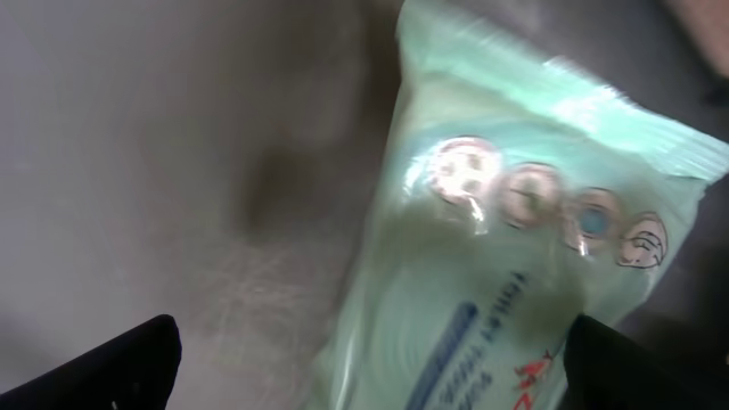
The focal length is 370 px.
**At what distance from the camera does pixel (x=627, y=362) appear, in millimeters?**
69 mm.

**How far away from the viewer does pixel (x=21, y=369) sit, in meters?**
0.184 m.

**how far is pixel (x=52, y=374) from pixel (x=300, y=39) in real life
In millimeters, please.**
111 mm.

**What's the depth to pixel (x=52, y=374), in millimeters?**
65 mm.

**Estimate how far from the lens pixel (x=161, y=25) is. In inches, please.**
5.0 in.

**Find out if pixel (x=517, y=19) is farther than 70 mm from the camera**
Yep.

